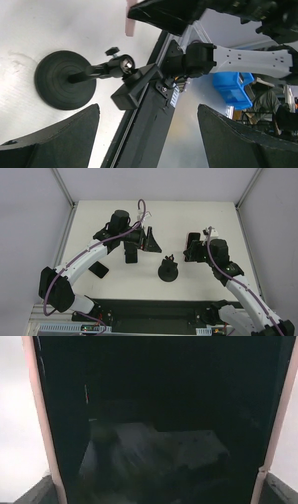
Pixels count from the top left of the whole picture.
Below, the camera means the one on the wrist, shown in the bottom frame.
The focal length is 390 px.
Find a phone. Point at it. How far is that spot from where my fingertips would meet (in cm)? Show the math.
Where the fingertips would meet: pixel (161, 483), depth ≈ 14.9 cm
Phone: pixel (161, 342), depth ≈ 10.0 cm
Ahead = object depth − fingertip depth = 10.0 − 14.9 = -4.9 cm
Right of the fingertips ≈ 0.0 cm
Down from the fingertips ≈ -4.2 cm
Total distance = √(ahead² + right² + down²) = √((-4.9)² + 0.0² + (-4.2)²) = 6.5 cm
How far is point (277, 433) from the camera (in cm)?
12.2
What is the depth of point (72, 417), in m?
0.113
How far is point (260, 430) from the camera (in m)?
0.118
